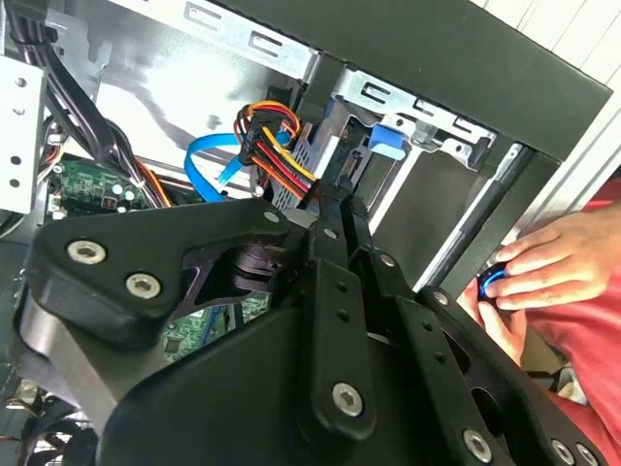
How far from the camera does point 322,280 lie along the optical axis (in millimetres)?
90

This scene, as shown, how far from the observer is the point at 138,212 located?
85mm

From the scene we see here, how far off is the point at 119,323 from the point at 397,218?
24.8 centimetres

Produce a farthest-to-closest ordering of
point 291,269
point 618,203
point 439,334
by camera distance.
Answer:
point 618,203, point 291,269, point 439,334

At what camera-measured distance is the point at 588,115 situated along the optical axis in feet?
0.570

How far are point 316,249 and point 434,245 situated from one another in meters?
0.131

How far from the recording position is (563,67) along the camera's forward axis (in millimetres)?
159

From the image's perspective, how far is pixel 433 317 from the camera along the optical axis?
98mm

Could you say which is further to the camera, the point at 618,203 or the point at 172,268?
the point at 618,203

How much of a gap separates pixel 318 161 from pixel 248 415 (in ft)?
0.481

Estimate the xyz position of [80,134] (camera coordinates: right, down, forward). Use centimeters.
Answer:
(-12.4, -5.3, 20.8)

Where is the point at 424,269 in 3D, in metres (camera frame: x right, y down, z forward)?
(0.066, 0.022, 0.219)

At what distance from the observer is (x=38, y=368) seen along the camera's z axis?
7.3cm

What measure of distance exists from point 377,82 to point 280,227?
78 millimetres

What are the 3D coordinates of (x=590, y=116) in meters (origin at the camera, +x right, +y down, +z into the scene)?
(0.129, -0.053, 0.174)

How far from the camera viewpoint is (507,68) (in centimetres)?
15.5

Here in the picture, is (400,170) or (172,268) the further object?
(400,170)

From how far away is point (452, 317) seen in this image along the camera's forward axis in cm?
11.0

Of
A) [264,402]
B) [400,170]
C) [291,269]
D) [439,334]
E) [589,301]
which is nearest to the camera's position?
[264,402]

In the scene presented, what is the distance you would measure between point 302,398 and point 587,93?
185 millimetres

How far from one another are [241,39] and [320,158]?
0.071 metres

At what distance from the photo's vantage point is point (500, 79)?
0.156m

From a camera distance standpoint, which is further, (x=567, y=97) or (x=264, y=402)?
(x=567, y=97)
